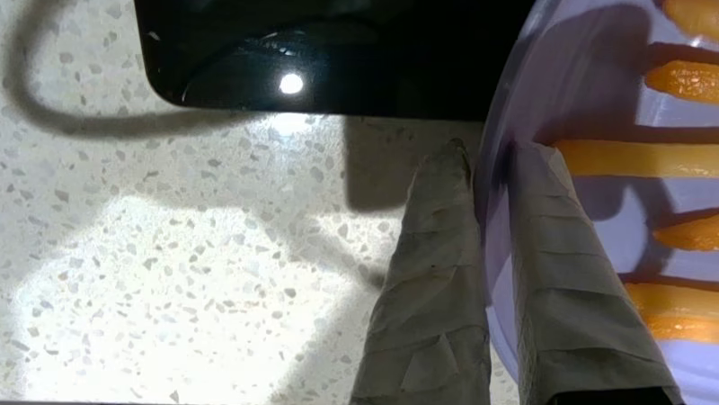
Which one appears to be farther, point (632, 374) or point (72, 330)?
point (72, 330)

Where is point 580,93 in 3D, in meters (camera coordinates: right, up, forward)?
(0.050, 0.025, 0.126)

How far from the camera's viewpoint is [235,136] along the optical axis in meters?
0.148

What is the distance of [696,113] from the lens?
0.127 metres

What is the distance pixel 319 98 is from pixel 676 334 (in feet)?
0.361

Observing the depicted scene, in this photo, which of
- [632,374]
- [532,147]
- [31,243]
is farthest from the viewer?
[31,243]

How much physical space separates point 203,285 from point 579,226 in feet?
0.359

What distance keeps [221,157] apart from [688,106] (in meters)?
0.114

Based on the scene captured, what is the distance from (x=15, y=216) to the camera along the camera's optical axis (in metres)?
0.165

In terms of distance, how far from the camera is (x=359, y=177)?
150 millimetres

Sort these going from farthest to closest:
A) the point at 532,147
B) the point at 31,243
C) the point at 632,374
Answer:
1. the point at 31,243
2. the point at 532,147
3. the point at 632,374

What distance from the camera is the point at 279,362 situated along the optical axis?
0.180 metres

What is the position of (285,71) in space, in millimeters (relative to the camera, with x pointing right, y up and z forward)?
(-16, 30, 134)

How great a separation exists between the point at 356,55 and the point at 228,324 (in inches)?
3.53

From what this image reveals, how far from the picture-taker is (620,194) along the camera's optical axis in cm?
13.7

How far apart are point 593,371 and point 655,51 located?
0.263 feet

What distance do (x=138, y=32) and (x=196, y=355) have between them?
0.094 m

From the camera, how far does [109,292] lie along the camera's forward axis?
0.174 meters

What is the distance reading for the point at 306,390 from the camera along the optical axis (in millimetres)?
185

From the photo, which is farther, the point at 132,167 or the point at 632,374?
the point at 132,167

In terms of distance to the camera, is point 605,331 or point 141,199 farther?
point 141,199

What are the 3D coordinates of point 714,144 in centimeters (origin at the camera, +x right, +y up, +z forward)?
(8.5, 1.4, 12.9)

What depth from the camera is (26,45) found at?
144 mm
